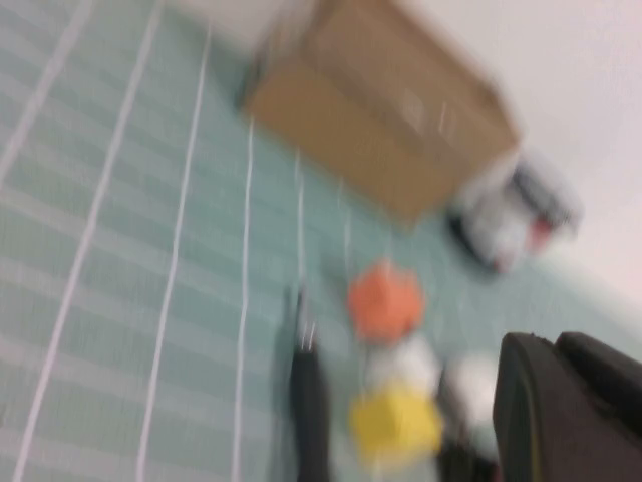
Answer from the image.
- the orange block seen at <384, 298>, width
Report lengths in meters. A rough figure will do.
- 0.06 m
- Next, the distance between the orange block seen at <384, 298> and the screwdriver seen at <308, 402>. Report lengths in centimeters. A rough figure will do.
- 10 cm
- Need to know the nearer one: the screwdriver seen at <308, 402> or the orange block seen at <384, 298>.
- the screwdriver
